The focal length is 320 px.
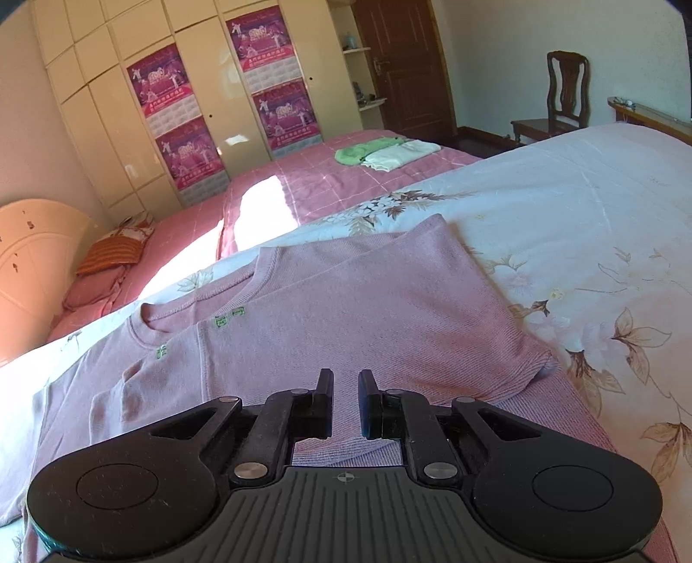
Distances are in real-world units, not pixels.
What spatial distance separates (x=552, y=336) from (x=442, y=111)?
10.552ft

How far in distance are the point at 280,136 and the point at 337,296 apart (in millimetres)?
2190

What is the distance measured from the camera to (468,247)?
0.894ft

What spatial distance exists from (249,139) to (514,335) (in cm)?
229.4

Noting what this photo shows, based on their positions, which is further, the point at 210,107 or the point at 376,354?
the point at 210,107

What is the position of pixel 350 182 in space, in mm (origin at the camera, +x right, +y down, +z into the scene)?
(10, -418, 1098)

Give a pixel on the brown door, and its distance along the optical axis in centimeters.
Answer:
(407, 65), 233.2 centimeters

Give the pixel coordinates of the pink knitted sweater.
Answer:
(346, 312)

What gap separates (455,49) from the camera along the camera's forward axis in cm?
221.5

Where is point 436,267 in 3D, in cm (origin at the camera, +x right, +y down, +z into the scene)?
(7.3, -2.7, 25.9)

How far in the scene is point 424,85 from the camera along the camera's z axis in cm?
248.8

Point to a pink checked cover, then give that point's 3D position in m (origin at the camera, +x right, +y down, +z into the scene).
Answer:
(346,186), at (-0.004, -0.392, 1.073)

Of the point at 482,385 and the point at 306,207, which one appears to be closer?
the point at 482,385

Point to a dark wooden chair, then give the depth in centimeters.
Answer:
(562, 95), 150.9 centimeters

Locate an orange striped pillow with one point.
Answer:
[115,253]

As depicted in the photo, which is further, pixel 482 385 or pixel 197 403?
pixel 197 403

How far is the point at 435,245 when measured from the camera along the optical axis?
0.277 metres

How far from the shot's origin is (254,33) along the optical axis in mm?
1546

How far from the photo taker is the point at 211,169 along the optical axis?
202.9cm

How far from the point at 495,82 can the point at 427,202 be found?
2.739m

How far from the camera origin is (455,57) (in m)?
2.286

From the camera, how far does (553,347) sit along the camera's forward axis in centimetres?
17.8
